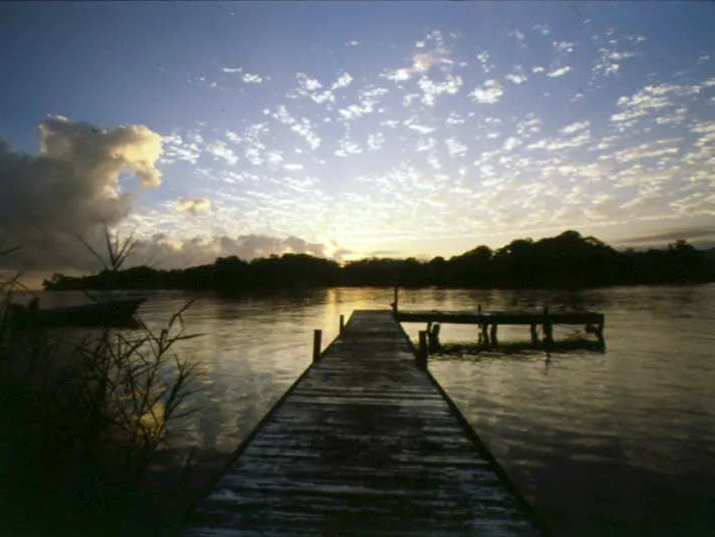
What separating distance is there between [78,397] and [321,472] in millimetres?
2627

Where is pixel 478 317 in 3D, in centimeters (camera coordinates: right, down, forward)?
(704, 286, 2359)

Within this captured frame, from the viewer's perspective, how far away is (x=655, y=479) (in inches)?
317

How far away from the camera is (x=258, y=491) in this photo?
3.85 m

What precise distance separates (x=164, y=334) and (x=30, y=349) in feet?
4.25

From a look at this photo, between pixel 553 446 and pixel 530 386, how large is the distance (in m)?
5.77

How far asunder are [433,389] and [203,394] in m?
10.5

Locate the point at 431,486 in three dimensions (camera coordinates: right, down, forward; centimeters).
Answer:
(74, 217, 402)

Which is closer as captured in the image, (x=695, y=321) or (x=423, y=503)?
(x=423, y=503)

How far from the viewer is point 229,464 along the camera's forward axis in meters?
4.32

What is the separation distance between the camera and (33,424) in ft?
12.2

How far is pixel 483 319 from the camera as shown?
925 inches

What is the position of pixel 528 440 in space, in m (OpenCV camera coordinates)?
(4.17, 4.18, 9.93)

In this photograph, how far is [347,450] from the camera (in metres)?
4.87

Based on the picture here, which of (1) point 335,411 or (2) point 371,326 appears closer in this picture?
(1) point 335,411

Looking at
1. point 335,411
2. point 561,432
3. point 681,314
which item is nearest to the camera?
point 335,411

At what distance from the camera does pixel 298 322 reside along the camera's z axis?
132 ft

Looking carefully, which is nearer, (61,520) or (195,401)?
(61,520)

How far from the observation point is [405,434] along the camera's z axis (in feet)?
17.8

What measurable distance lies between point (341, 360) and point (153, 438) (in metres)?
6.95

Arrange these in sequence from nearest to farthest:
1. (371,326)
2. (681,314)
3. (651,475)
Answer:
(651,475)
(371,326)
(681,314)

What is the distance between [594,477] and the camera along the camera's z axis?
8.05m

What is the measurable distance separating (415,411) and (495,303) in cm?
5473
